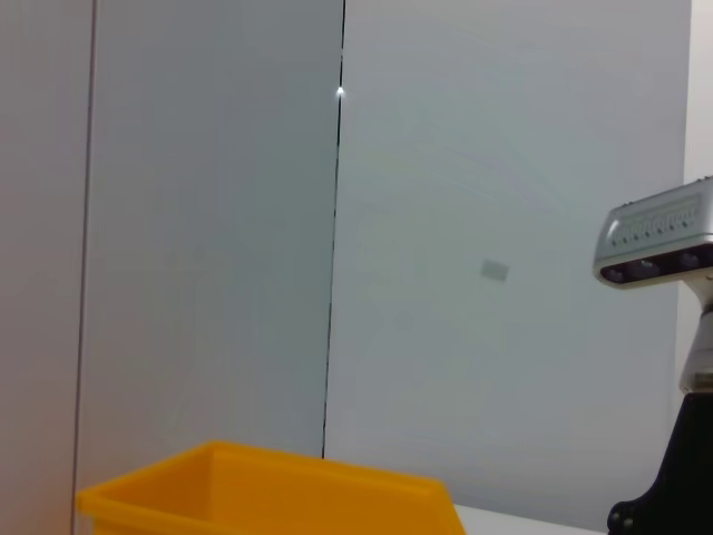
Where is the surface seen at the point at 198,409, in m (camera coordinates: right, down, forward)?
(-0.136, 0.126, 0.618)

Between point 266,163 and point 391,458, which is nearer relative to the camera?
point 266,163

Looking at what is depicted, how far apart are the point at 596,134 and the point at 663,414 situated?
0.330 meters

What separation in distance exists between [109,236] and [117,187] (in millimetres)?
37

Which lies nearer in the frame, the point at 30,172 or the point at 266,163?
the point at 30,172

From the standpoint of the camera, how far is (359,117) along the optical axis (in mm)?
864

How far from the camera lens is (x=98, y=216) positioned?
49.2 centimetres

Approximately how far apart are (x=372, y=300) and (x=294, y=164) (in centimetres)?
20.8

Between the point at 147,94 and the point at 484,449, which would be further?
the point at 484,449

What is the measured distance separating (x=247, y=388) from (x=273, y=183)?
8.55 inches

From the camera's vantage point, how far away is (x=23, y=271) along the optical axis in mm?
435

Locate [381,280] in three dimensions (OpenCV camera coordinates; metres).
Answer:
(0.041, 0.012, 0.861)

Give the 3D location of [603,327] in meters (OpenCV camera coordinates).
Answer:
(0.296, 0.066, 0.797)

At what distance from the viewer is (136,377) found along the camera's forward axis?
0.538 meters

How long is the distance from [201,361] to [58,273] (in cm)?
18.7

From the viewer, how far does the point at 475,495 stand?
2.729ft

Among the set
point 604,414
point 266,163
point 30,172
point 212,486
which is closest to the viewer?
point 30,172

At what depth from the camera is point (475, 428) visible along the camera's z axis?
32.79 inches

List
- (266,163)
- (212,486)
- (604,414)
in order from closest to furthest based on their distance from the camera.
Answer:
(212,486)
(266,163)
(604,414)

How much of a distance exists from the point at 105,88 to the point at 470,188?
0.472 metres

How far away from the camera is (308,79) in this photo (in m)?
0.786

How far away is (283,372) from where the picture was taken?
0.766 meters

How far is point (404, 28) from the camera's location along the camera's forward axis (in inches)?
33.41
